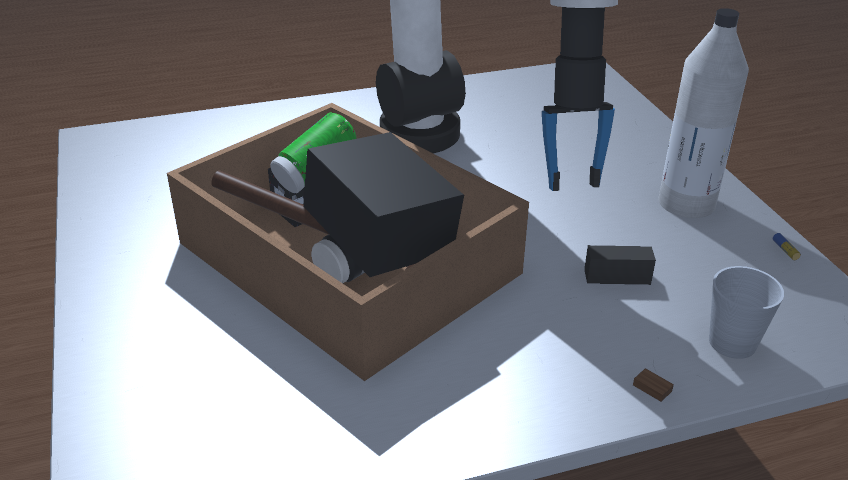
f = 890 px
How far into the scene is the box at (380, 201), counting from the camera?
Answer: 107 centimeters
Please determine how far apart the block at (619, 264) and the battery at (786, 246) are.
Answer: 27 centimeters
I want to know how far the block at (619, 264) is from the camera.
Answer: 122 centimeters
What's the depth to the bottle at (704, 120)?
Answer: 127 centimeters
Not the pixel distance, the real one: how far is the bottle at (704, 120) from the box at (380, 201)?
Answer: 51 centimeters
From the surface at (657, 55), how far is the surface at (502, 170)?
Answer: 249 centimeters
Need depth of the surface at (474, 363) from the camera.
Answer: 111 centimeters
